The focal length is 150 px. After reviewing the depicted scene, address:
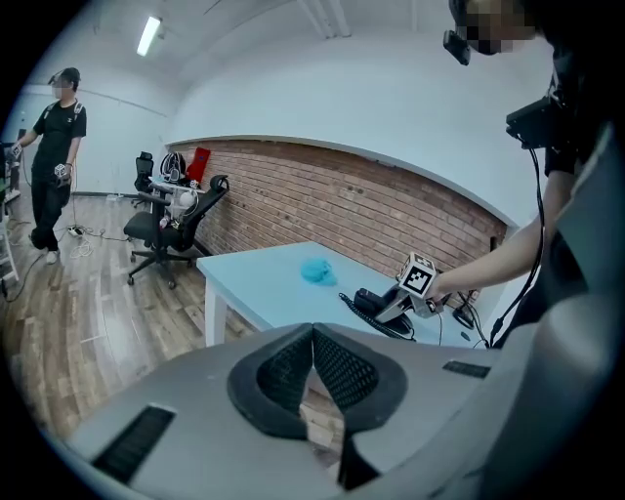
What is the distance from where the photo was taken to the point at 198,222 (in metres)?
1.101

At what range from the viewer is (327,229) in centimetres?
101.8

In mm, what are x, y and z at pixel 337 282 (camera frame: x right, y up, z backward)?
(100, -135, -532)

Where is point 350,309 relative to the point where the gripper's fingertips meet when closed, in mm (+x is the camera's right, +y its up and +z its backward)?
(102, -121, -274)

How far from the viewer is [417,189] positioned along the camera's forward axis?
0.769 metres

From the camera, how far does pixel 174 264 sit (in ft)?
3.972

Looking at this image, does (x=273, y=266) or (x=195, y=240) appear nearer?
(x=273, y=266)

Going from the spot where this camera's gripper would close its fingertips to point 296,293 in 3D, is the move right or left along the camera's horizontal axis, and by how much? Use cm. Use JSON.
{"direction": "left", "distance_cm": 4.5}

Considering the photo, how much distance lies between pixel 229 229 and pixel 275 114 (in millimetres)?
1152

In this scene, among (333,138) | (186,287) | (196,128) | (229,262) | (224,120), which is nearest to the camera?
(229,262)

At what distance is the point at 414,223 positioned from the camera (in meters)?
0.797

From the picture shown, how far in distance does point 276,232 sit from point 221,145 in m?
1.378

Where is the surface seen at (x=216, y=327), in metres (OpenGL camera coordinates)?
(-0.299, -0.259, -0.387)

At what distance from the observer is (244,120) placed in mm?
1083

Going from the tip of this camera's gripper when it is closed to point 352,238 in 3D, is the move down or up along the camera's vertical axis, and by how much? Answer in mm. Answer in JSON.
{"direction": "up", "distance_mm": 104}

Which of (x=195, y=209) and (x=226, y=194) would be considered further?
(x=226, y=194)

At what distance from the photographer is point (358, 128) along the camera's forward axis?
743 millimetres

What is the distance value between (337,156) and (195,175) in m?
1.758

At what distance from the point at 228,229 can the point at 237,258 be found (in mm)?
1190

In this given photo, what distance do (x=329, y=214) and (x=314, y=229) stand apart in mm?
148

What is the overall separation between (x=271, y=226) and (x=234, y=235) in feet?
1.573

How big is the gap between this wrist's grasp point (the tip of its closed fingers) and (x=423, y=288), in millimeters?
299

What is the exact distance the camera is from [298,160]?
105.5 centimetres

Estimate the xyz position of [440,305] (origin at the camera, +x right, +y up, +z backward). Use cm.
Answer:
(32.5, -14.7, -28.2)

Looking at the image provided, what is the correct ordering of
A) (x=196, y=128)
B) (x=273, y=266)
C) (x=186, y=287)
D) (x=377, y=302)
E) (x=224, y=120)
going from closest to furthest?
(x=377, y=302) → (x=273, y=266) → (x=186, y=287) → (x=224, y=120) → (x=196, y=128)

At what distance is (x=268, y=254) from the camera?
546mm

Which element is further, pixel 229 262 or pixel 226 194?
pixel 226 194
